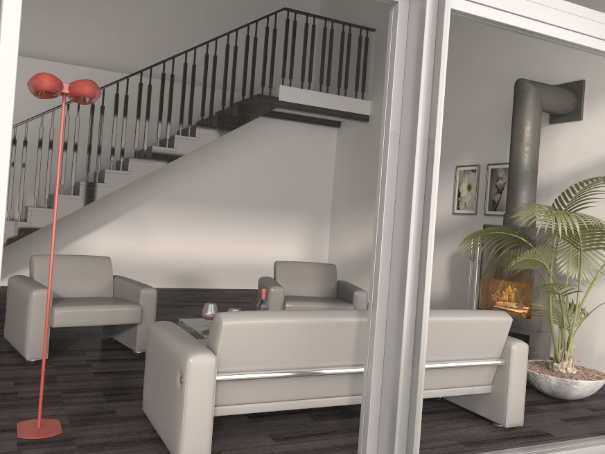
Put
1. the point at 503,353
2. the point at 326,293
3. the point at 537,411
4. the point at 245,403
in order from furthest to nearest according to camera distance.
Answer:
1. the point at 326,293
2. the point at 537,411
3. the point at 503,353
4. the point at 245,403

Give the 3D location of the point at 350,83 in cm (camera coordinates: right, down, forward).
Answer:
(77, -231, 982)

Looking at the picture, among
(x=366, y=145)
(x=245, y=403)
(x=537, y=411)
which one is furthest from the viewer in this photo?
(x=366, y=145)

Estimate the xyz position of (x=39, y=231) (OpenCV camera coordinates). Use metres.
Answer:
(-3.49, 0.05, 8.26)

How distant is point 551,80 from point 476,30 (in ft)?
4.67

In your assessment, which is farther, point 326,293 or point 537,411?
point 326,293

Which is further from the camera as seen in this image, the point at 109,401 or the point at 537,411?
the point at 537,411

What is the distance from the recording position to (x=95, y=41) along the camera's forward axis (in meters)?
9.39

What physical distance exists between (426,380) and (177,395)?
144 cm

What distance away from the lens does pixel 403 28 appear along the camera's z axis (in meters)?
2.70

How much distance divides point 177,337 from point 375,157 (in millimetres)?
6380

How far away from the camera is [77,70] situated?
8357 mm

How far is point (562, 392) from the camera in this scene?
434 centimetres

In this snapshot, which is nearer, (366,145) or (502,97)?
(502,97)

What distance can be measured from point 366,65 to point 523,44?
3261mm

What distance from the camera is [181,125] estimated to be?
26.3ft

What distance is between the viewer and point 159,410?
122 inches

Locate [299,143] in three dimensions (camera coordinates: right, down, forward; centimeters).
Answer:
(-5, -135, 984)

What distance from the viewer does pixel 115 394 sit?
12.6 ft

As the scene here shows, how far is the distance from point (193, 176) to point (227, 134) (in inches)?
32.9

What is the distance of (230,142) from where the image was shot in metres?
9.34

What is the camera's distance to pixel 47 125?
324 inches

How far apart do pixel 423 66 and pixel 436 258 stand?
5238mm
